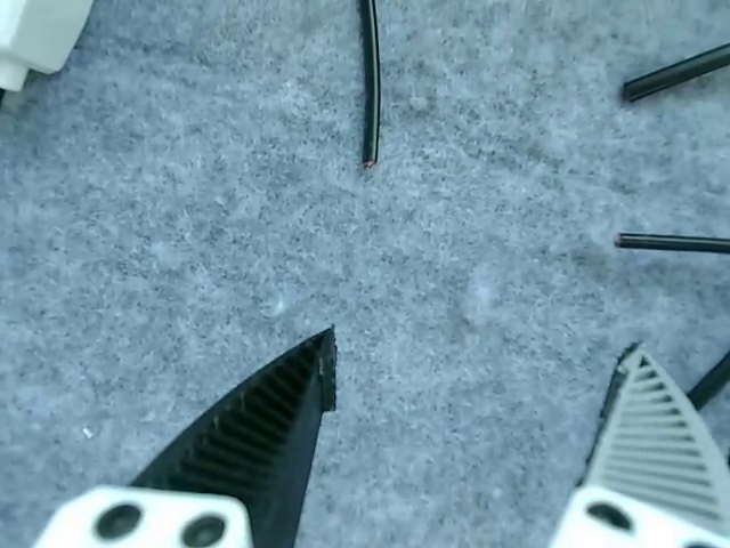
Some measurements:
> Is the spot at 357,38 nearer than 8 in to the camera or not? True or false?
true
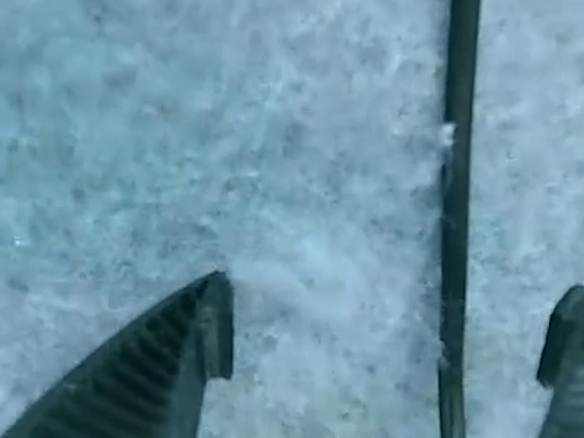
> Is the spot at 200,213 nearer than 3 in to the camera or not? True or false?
false
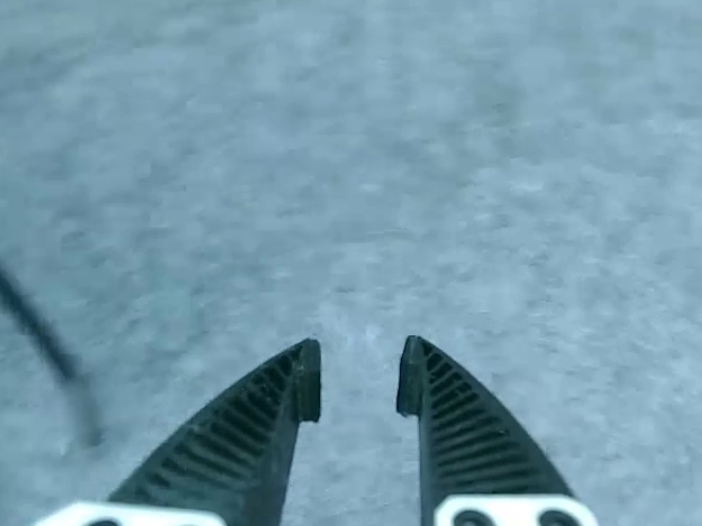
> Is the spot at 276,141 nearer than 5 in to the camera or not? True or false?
false
